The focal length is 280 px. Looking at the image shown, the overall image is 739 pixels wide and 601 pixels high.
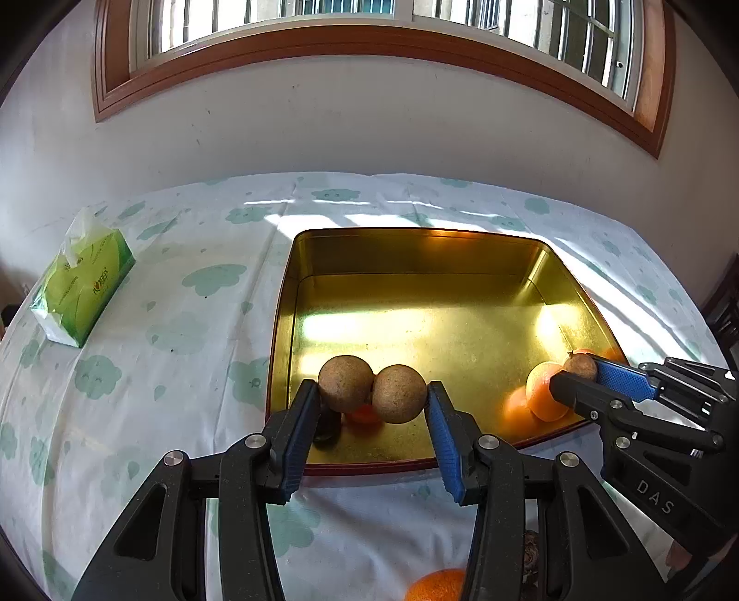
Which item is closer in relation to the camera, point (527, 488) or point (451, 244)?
point (527, 488)

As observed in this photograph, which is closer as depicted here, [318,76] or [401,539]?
[401,539]

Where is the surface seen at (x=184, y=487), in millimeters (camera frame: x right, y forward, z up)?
(-50, 53, -47)

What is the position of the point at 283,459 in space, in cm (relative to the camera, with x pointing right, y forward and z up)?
(-2.5, 7.0, -4.1)

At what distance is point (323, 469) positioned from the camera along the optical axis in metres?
0.10

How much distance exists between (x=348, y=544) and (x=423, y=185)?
446 mm

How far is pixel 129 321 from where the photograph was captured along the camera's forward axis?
0.655 feet

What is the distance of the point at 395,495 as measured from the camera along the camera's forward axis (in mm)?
135

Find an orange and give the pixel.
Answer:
(545, 393)

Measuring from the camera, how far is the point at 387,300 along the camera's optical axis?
0.23 metres

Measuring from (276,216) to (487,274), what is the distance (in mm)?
255

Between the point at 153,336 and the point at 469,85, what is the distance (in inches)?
25.11

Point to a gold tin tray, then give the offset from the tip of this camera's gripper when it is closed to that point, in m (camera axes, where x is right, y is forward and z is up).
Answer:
(415,258), offset (0.040, 0.118, 0.083)

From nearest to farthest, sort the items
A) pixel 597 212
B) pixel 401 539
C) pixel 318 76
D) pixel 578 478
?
pixel 578 478 → pixel 401 539 → pixel 318 76 → pixel 597 212

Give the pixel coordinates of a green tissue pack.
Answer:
(83, 287)

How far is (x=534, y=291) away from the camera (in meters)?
0.26

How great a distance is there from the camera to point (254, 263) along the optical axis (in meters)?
0.26

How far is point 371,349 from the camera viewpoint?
7.95 inches

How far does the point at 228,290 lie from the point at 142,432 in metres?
0.15

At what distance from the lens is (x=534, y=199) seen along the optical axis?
16.81 inches
